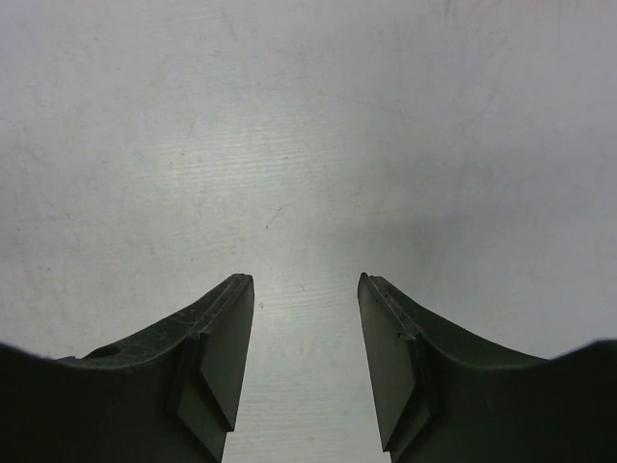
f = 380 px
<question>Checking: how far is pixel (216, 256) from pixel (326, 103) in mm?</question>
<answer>154 mm</answer>
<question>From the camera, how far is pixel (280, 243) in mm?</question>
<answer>316 mm</answer>
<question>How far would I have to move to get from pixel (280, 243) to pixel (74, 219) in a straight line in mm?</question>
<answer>181 mm</answer>
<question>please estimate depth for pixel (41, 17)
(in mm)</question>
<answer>302 mm</answer>
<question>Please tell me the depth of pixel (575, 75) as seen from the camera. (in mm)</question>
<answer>281 mm</answer>
